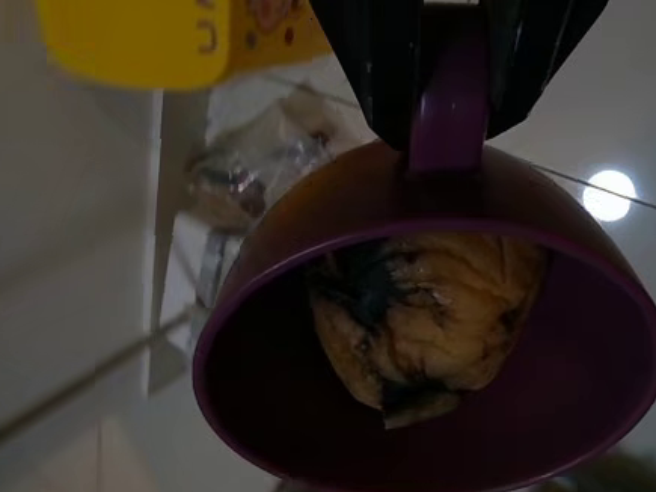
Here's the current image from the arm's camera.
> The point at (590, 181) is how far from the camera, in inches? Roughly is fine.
It's about 25 inches away.
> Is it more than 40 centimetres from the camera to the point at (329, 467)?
Nope.
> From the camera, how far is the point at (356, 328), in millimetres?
That's 138 millimetres.
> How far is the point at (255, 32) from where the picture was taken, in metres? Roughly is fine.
Estimated at 0.48 metres.
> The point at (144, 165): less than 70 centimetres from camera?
Nope.
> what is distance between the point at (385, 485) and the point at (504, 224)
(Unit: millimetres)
Somewhere around 98 millimetres.
